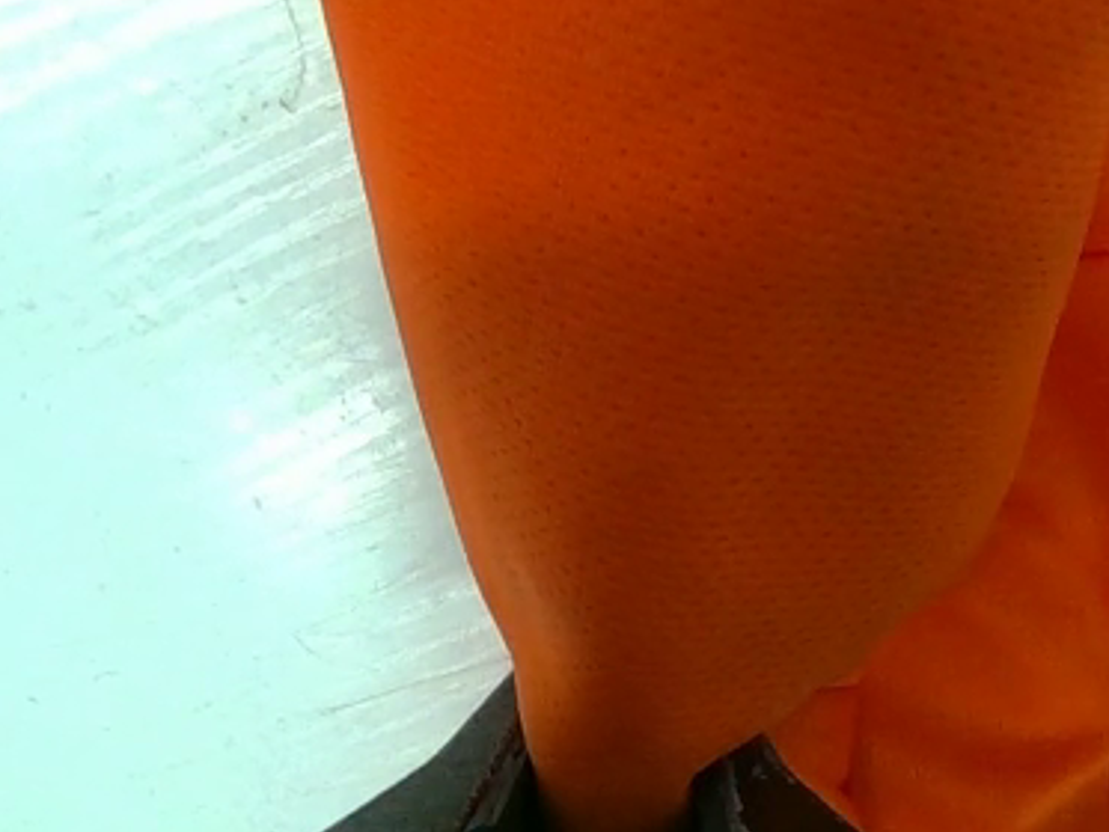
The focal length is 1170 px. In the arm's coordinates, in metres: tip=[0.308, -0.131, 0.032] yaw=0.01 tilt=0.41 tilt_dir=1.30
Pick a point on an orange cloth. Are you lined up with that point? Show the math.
Orange cloth: pixel (869, 209)
Spot straight below the gripper: (630, 698)
Error right in the image ≈ 0.018 m
Error up in the image ≈ 0.068 m
Image right, in the arm's axes = (cos(yaw), sin(yaw)) = (cos(0.01), sin(0.01)) = (1.000, 0.010)
Image up, in the arm's axes = (-sin(yaw), cos(yaw)) = (-0.010, 1.000)
Move = error right × image right + error up × image up = 0.018 × (1.000, 0.010) + 0.068 × (-0.010, 1.000) = (0.017, 0.068) m
Target = tip + move = (0.308, -0.131) + (0.017, 0.068) = (0.325, -0.063) m
Length of the move = √(0.017² + 0.068²) = 0.070 m
Lined up (within 0.02 m)? 0.070 ≥ 0.02, so no
